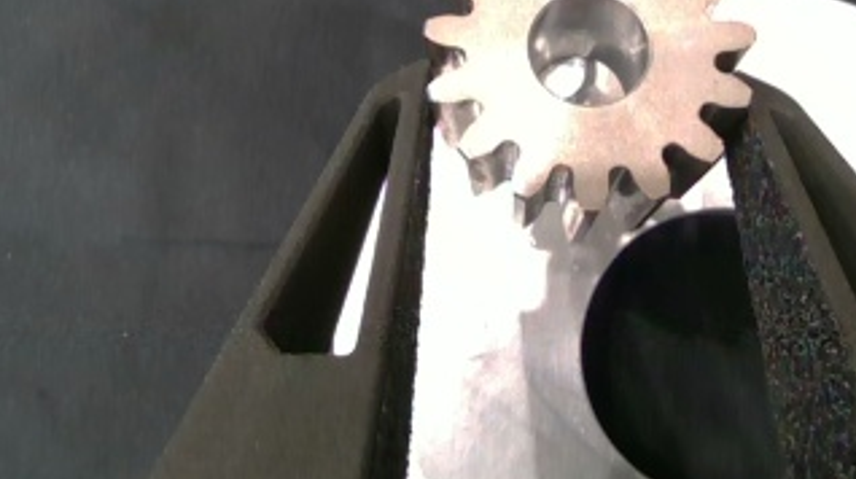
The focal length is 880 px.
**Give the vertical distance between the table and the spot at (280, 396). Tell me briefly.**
Measured up from the table, the spot at (280, 396) is at 3.6 inches.

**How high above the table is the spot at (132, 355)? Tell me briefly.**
Relative to the table, the height of the spot at (132, 355) is 0.0 inches.

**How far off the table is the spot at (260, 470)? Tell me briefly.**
The spot at (260, 470) is 3.7 inches above the table.

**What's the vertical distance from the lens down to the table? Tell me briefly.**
The lens's height over the table is 6.5 inches.

